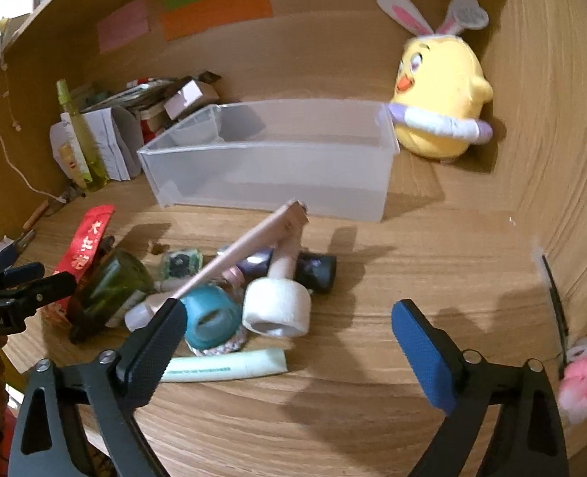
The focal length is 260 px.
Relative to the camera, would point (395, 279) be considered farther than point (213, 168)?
No

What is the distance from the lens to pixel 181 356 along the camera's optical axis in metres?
0.149

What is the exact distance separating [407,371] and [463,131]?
0.242 meters

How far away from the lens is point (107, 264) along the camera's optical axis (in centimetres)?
14.7

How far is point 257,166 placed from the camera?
0.220 metres

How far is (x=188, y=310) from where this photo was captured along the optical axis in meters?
0.135

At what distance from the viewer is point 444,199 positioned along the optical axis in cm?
24.7

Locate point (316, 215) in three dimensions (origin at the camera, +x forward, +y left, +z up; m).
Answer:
(0.245, -0.022, 0.021)

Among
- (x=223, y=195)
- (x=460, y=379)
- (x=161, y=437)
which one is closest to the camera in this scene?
(x=460, y=379)

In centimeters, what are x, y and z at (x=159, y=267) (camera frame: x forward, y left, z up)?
(21.4, 12.2, -2.7)

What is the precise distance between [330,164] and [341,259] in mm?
76

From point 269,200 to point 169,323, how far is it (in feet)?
0.577

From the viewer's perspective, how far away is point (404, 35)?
0.290 meters

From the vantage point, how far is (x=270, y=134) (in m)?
0.355

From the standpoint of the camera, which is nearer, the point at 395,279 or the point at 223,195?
the point at 395,279

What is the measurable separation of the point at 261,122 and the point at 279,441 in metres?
0.365

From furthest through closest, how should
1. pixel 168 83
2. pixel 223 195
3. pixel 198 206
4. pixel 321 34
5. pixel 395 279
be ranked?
pixel 168 83
pixel 321 34
pixel 198 206
pixel 223 195
pixel 395 279

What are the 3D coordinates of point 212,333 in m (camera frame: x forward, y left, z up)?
(0.144, 0.049, -0.058)

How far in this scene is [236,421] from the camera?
117mm

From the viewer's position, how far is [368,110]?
0.981 feet

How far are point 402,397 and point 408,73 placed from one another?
0.342 meters

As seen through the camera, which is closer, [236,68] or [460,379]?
[460,379]

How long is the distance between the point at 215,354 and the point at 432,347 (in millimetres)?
125
